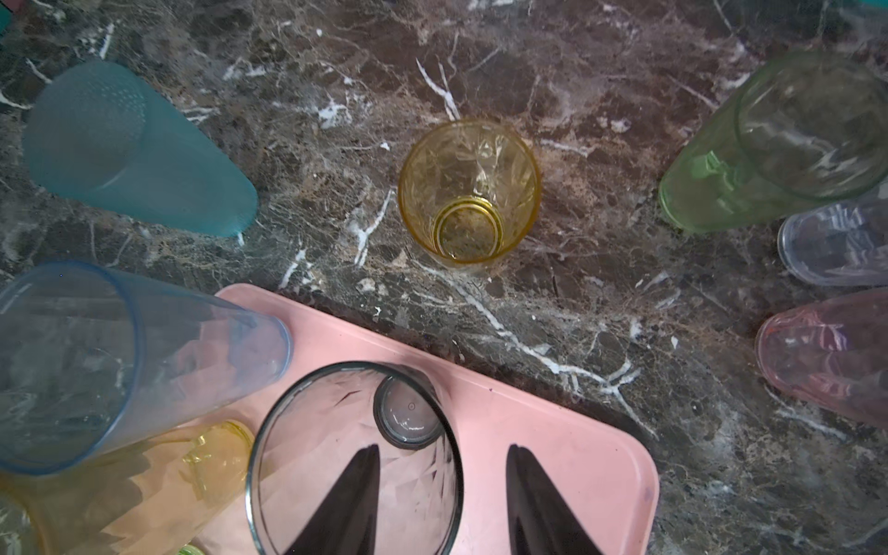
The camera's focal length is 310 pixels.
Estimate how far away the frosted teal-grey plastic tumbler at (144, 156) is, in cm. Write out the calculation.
True size ~ 7.2 cm
Edge pixels: (127, 214), (162, 96)
Size in pixels = sqrt((162 - 127)**2 + (214 - 96)**2) = 123 px
Depth = focal length * true size / size in pixels = 310 * 7.2 / 123 = 18.1 cm
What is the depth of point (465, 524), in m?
0.239
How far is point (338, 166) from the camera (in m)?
0.291
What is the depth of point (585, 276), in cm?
25.9
